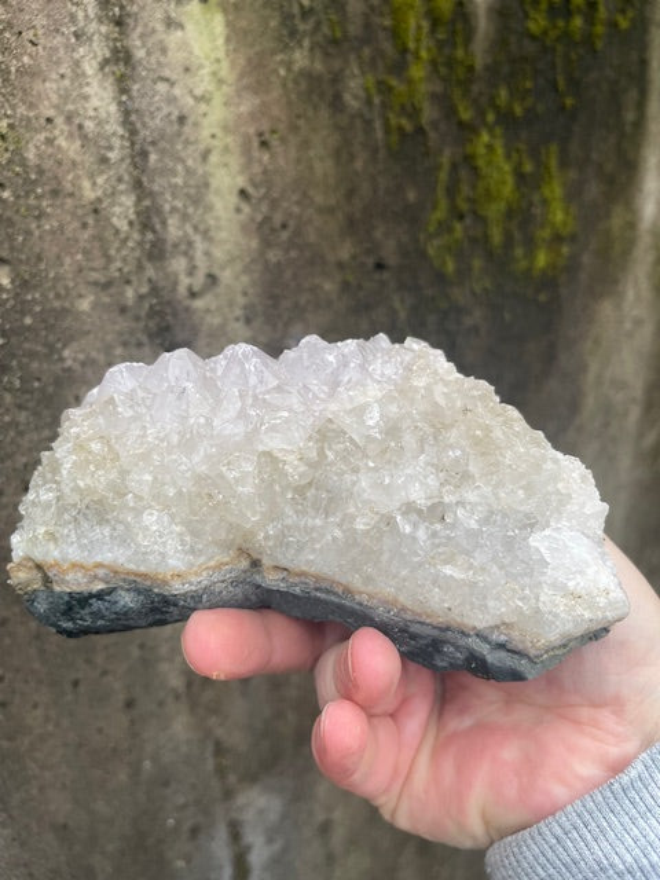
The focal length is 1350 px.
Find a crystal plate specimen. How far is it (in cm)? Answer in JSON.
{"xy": [319, 508], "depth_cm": 33.3}
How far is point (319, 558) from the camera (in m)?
0.333
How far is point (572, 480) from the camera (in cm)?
33.4
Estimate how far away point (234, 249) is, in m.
0.413
